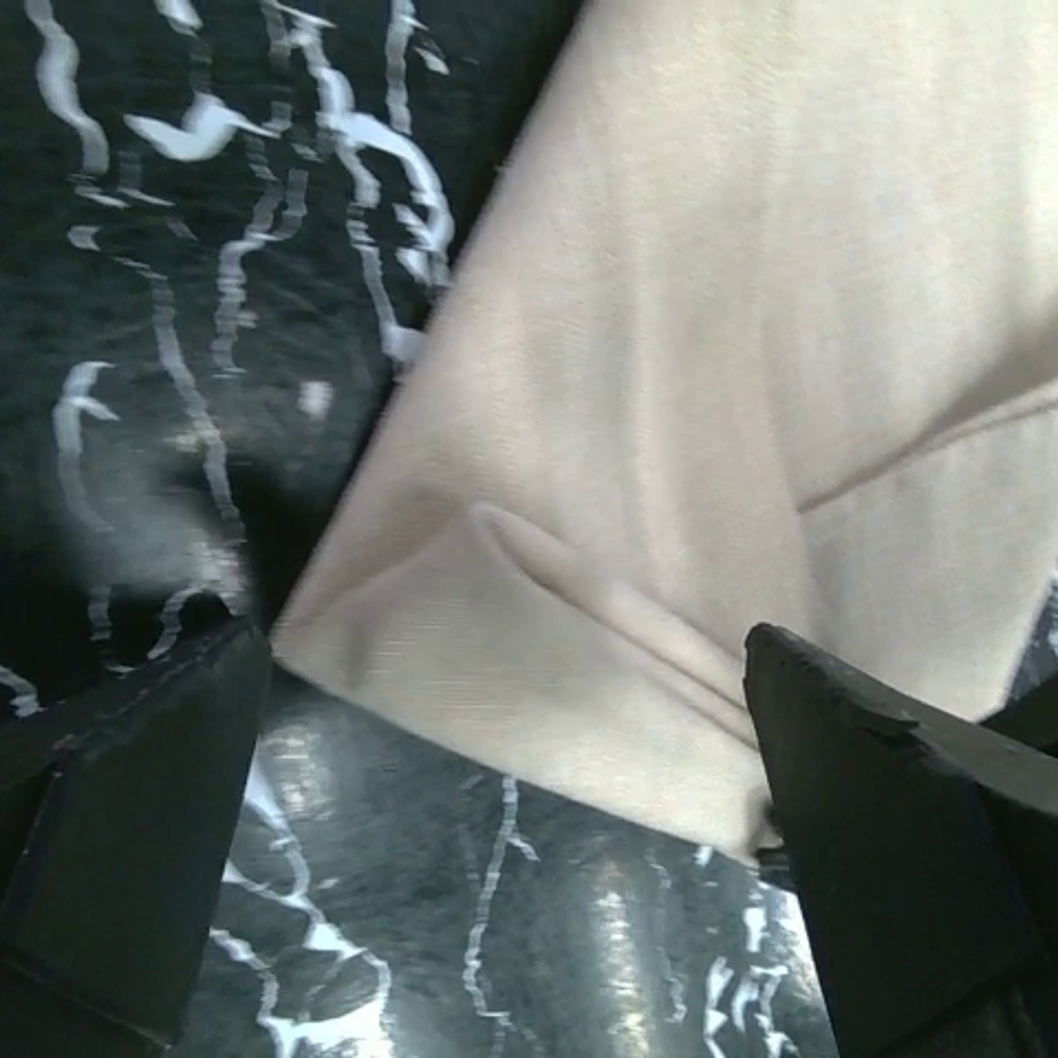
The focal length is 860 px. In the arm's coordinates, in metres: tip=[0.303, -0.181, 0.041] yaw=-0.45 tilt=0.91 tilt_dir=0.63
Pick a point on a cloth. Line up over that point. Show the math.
Cloth: at (787, 353)
Spot straight below the gripper: (435, 618)
Error right in the picture ≈ 0.098 m
Error up in the picture ≈ 0.059 m
Picture right, in the arm's axes = (cos(yaw), sin(yaw)) = (cos(-0.45), sin(-0.45)) = (0.900, -0.435)
Picture up, in the arm's axes = (-sin(yaw), cos(yaw)) = (0.435, 0.900)
Move = error right * picture right + error up * picture up = 0.098 * (0.900, -0.435) + 0.059 * (0.435, 0.900) = (0.114, 0.010) m
Goal = tip + move = (0.303, -0.181) + (0.114, 0.010) = (0.417, -0.171) m
Distance to move = sqrt(0.114^2 + 0.010^2) = 0.114 m
Lined up already (within 0.02 m)? 0.114 >= 0.02, so no
